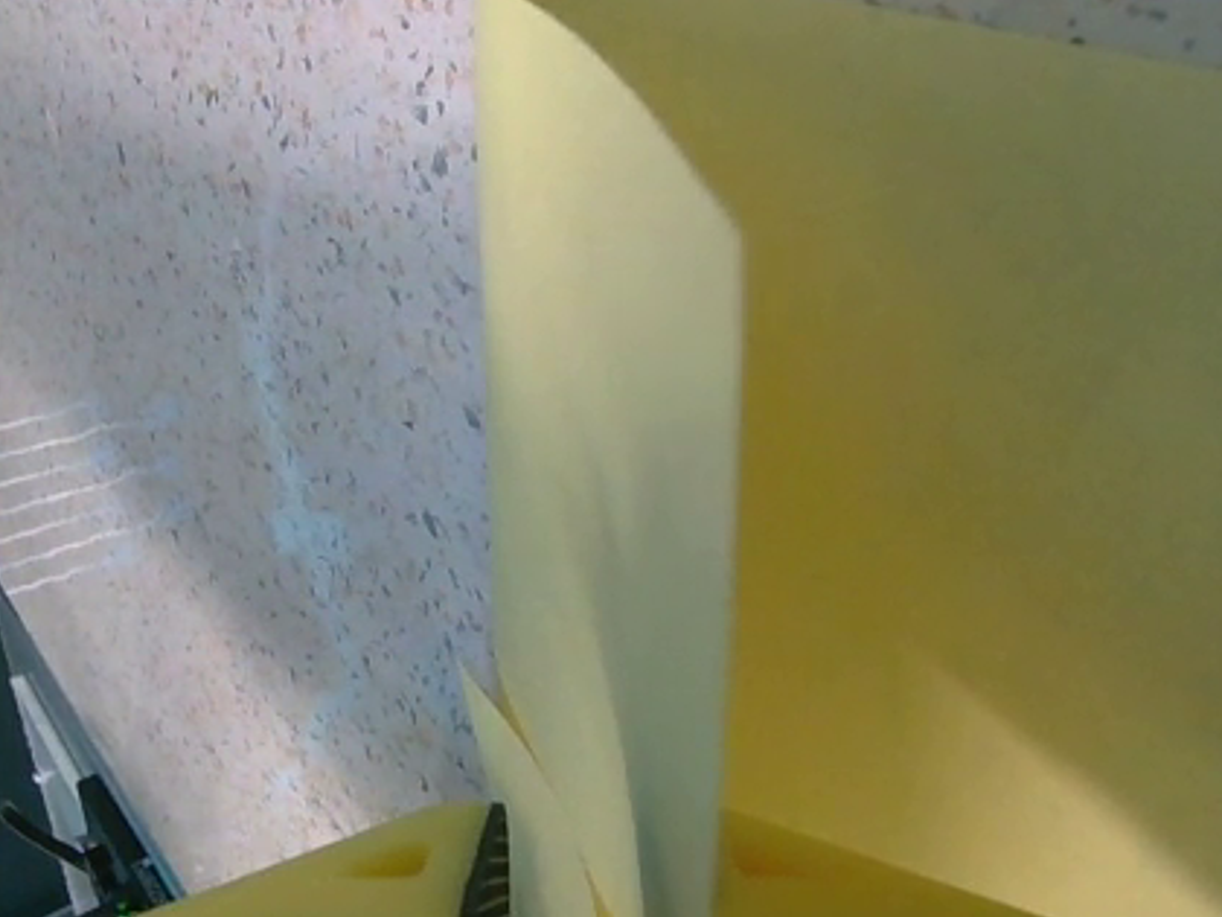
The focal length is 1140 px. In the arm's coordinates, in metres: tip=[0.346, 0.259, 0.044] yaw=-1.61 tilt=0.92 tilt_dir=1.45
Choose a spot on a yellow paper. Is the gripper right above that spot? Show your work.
Yellow paper: pixel (1101, 342)
Where the gripper would land: (853, 699)
Error right in the picture ≈ 0.019 m
Error up in the picture ≈ 0.042 m
Picture right, in the arm's axes = (cos(yaw), sin(yaw)) = (cos(-1.61), sin(-1.61)) = (-0.039, -0.999)
Picture up, in the arm's axes = (-sin(yaw), cos(yaw)) = (0.999, -0.039)
Move = error right × picture right + error up × picture up = 0.019 × (-0.039, -0.999) + 0.042 × (0.999, -0.039) = (0.041, -0.021) m
Goal = tip + move = (0.346, 0.259) + (0.041, -0.021) = (0.387, 0.238) m
Length of the move = √(0.041² + (-0.021)²) = 0.046 m
Lined up (within 0.02 m)? 0.046 ≥ 0.02, so no
